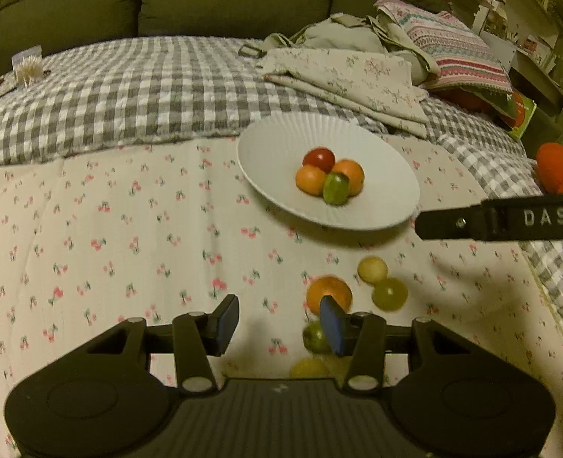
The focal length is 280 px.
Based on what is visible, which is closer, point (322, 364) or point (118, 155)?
point (322, 364)

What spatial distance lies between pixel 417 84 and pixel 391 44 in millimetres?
128

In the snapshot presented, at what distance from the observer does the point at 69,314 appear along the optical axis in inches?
7.03

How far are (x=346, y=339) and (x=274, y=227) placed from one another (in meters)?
0.19

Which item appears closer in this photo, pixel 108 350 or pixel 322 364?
pixel 108 350

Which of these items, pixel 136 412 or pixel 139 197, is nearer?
pixel 136 412

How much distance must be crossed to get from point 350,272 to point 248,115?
0.808ft

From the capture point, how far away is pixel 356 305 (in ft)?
0.76

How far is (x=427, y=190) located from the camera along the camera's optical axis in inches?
14.11

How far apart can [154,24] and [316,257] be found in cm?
79.7

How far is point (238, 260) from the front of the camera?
0.803 feet

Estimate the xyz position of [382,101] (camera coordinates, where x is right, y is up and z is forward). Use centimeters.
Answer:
(18.1, 22.8, 44.5)

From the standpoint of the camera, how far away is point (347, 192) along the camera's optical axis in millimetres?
282

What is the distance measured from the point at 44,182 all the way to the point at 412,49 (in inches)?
28.55

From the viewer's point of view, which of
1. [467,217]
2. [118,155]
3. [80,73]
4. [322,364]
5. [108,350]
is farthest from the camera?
[80,73]

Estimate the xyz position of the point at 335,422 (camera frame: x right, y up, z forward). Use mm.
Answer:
(11, -39, 47)

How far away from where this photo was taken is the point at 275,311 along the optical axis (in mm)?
219

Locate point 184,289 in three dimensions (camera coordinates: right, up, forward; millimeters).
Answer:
(-79, -49, 216)

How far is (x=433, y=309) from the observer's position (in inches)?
9.37

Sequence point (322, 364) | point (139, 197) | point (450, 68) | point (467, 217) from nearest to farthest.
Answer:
point (467, 217) < point (322, 364) < point (139, 197) < point (450, 68)

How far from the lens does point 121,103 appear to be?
0.31 meters

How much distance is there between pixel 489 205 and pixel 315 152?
22.5cm

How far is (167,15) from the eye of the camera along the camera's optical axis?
57.9 centimetres
